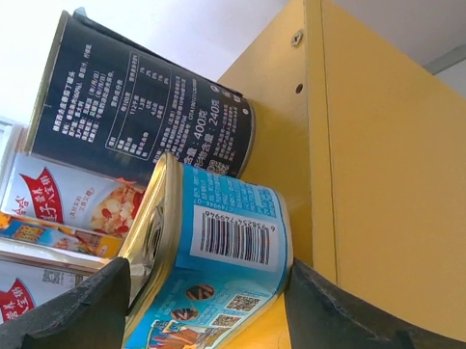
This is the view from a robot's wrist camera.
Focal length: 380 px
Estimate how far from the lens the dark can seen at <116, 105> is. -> 17.2 centimetres
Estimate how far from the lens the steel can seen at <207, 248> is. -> 12.4 centimetres
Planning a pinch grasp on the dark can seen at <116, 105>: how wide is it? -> 6.5 centimetres
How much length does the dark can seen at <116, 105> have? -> 10.6 centimetres
